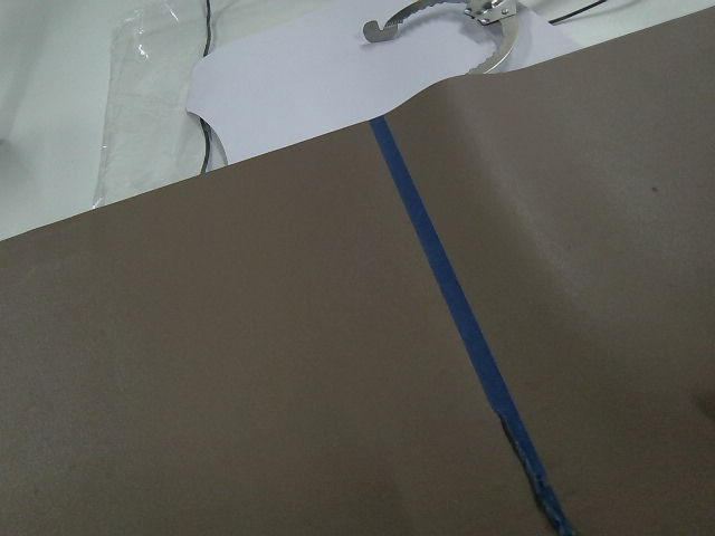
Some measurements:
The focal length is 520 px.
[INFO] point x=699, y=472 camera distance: 20.8 cm
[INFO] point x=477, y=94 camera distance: 32.8 cm
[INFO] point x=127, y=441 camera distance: 25.6 cm
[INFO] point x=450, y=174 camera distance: 30.3 cm
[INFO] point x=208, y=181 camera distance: 33.2 cm
